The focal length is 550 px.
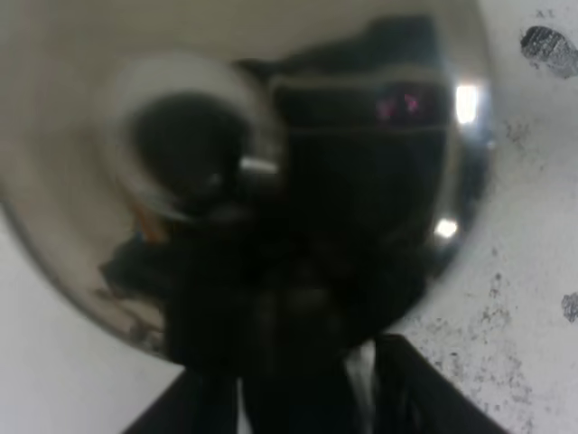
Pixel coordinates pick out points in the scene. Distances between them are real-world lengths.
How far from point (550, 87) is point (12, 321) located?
18.7 centimetres

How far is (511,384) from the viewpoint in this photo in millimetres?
175

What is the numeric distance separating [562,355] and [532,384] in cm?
1.3

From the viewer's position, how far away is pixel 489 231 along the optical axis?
0.169 meters

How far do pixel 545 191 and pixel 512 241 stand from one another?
18 mm

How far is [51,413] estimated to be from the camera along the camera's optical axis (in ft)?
0.630

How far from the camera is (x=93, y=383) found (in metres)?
0.189

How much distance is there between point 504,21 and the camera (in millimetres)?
159

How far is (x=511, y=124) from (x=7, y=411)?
0.193 m

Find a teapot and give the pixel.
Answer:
[272,181]

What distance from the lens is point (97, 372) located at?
0.188 meters

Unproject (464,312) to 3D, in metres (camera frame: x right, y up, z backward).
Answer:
(0.054, -0.029, -0.173)

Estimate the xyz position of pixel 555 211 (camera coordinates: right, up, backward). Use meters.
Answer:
(0.079, 0.003, -0.166)

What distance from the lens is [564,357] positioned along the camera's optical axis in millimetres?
173

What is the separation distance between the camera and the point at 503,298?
0.563 feet
